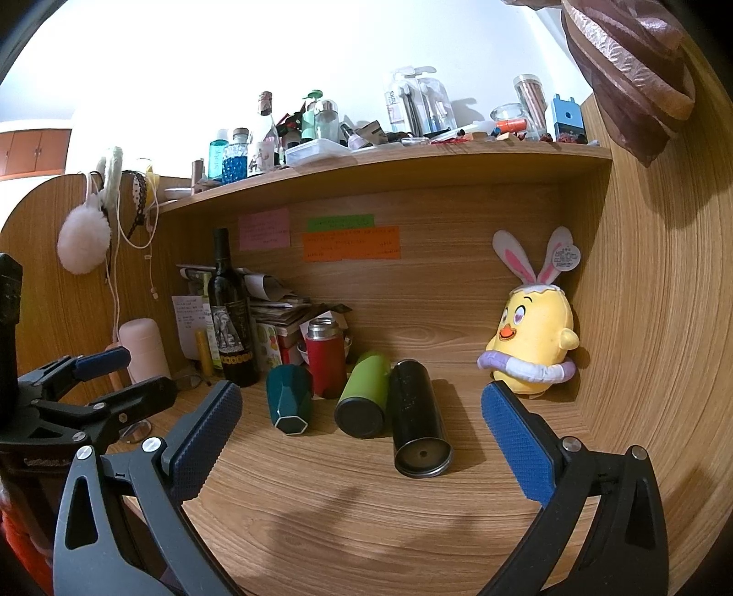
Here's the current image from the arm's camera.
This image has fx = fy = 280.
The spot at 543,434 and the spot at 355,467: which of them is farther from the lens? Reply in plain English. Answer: The spot at 355,467, by depth.
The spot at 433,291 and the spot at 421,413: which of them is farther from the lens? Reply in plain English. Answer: The spot at 433,291, by depth.
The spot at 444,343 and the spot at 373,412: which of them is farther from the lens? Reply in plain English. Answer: The spot at 444,343, by depth.
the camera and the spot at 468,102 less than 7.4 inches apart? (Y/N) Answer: N
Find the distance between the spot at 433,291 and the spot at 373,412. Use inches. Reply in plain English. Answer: The distance is about 11.2 inches.
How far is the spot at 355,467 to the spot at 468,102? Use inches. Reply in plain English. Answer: About 26.1 inches apart.
